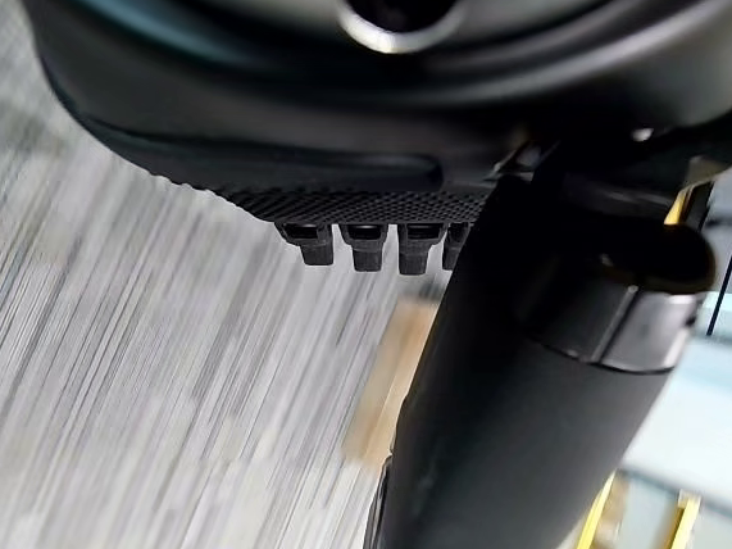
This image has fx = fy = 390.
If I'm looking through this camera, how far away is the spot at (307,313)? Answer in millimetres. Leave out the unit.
901
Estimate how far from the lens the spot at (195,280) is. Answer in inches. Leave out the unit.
27.0
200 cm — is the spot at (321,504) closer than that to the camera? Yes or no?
yes
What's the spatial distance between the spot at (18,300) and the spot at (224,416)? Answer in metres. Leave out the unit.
0.407
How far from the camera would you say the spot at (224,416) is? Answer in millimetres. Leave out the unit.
795
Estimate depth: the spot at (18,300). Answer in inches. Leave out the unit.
20.3
